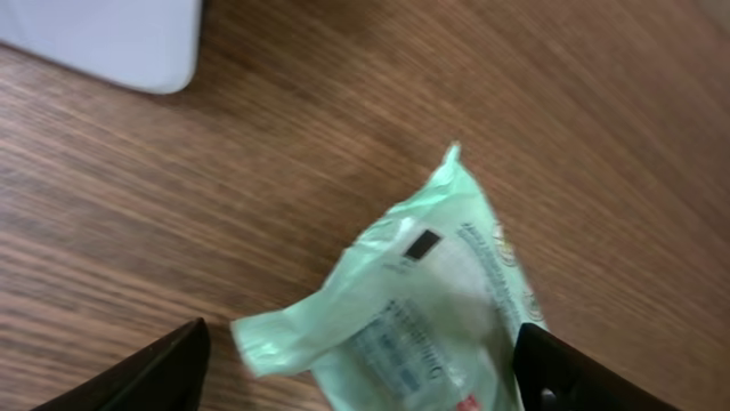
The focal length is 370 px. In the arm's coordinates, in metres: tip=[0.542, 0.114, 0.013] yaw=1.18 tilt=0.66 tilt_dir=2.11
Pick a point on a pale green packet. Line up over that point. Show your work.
Pale green packet: pixel (421, 307)
Spot straight below the gripper: (360, 340)
Error right in the picture ≈ 0.014 m
Error up in the picture ≈ 0.009 m
Picture right, in the arm's axes = (cos(yaw), sin(yaw)) = (cos(1.18), sin(1.18)) = (0.381, 0.925)
Picture up, in the arm's axes = (-sin(yaw), cos(yaw)) = (-0.925, 0.381)
Move = error right × picture right + error up × picture up = 0.014 × (0.381, 0.925) + 0.009 × (-0.925, 0.381) = (-0.003, 0.016) m
Target = tip + move = (0.542, 0.114) + (-0.003, 0.016) = (0.539, 0.130) m
Length of the move = √((-0.003)² + 0.016²) = 0.016 m
Lined up to begin with (within 0.02 m)? 0.016 < 0.02, so yes
